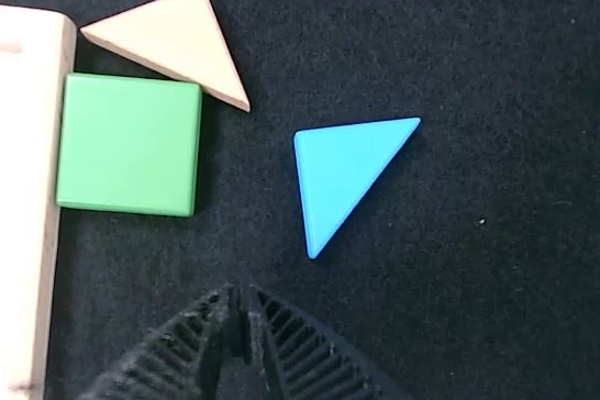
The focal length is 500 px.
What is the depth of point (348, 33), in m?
0.143
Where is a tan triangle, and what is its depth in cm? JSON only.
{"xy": [170, 34], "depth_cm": 13.7}
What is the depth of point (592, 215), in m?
0.145
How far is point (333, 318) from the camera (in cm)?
14.2
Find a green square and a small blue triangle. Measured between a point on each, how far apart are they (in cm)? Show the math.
Green square: pixel (130, 144), depth ≈ 13.5 cm
Small blue triangle: pixel (342, 158), depth ≈ 13.5 cm
Gap across the image ≈ 5.8 cm
Depth gap = 13.5 - 13.5 = 0.0 cm
Straight-line distance = √(gap across the image² + depth gap²) = √(5.8² + 0.0²) = 5.8 cm
